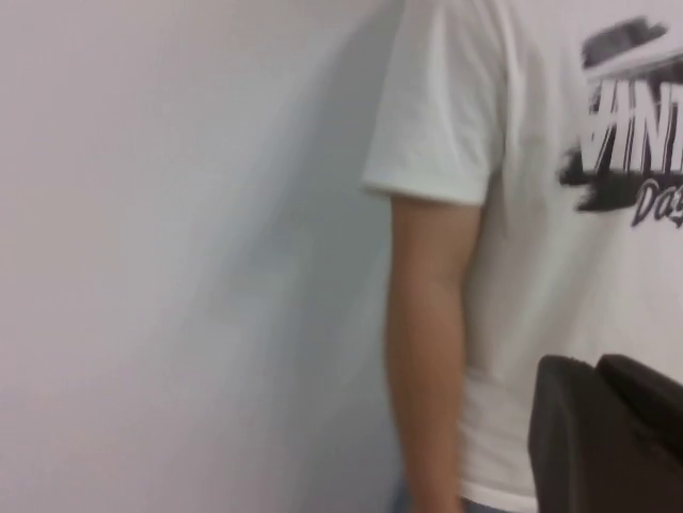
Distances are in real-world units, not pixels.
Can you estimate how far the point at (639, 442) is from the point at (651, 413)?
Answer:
About 0.9 cm
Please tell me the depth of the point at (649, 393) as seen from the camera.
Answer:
About 9.4 cm
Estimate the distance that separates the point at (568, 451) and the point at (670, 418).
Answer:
About 1.9 cm
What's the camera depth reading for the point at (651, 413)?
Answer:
About 8.8 cm
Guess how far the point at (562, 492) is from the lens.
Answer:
About 6.9 cm
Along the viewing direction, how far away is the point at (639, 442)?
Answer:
About 8.0 cm
